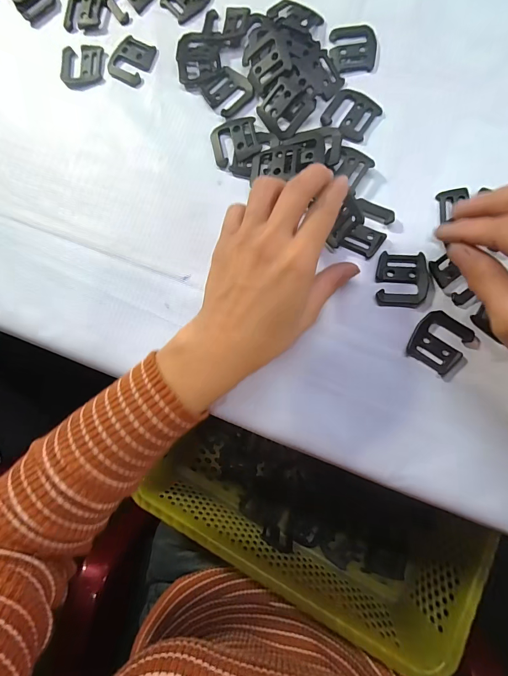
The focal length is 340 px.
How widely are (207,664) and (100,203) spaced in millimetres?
332

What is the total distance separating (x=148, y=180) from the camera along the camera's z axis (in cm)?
28.9

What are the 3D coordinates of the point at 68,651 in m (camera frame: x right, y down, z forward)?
(-0.204, 0.346, 0.375)

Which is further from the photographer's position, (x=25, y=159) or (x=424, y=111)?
(x=25, y=159)

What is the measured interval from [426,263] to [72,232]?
0.948 ft

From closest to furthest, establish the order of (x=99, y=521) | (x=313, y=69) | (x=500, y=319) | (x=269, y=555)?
(x=500, y=319) < (x=99, y=521) < (x=313, y=69) < (x=269, y=555)

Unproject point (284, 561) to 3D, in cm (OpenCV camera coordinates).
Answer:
(3.3, 24.2, 36.8)

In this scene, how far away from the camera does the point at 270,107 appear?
0.904ft

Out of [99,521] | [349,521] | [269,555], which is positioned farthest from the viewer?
[349,521]

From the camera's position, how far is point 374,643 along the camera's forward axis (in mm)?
313

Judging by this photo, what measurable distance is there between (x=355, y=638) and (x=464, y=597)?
107mm

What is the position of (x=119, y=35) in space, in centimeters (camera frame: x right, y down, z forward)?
(-12.2, -27.6, 30.9)

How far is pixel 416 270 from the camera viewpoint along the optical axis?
253 mm

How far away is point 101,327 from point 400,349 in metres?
0.236

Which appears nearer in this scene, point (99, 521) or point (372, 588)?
point (99, 521)

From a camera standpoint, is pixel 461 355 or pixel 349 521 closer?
pixel 461 355

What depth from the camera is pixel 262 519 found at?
0.418 m

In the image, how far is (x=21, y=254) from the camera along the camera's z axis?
0.296 meters

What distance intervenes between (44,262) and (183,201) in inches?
5.13

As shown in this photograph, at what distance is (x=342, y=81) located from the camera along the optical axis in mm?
274

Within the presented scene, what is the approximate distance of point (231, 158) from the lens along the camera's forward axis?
280 millimetres

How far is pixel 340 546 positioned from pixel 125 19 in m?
0.589

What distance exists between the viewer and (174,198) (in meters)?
0.286
